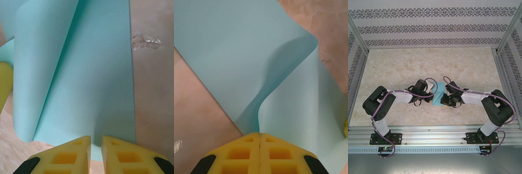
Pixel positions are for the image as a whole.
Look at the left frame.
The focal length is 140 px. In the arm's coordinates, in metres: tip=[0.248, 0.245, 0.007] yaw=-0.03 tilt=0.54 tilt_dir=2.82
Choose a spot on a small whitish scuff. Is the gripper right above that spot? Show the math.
Small whitish scuff: pixel (146, 41)
Where the gripper would land: (98, 141)
Gap right in the image ≈ 0.024 m
Gap up in the image ≈ 0.063 m
Image right, in the arm's axes = (cos(yaw), sin(yaw)) = (cos(-0.03), sin(-0.03)) = (1.000, -0.030)
Image up, in the arm's axes = (-sin(yaw), cos(yaw)) = (0.030, 1.000)
Move = gap right × image right + gap up × image up = 0.024 × (1.000, -0.030) + 0.063 × (0.030, 1.000) = (0.026, 0.062) m
New position = tip + move = (0.248, 0.245) + (0.026, 0.062) = (0.274, 0.307) m
Distance to move = √(0.026² + 0.062²) = 0.067 m
Lined up (within 0.02 m)? 0.067 ≥ 0.02, so no
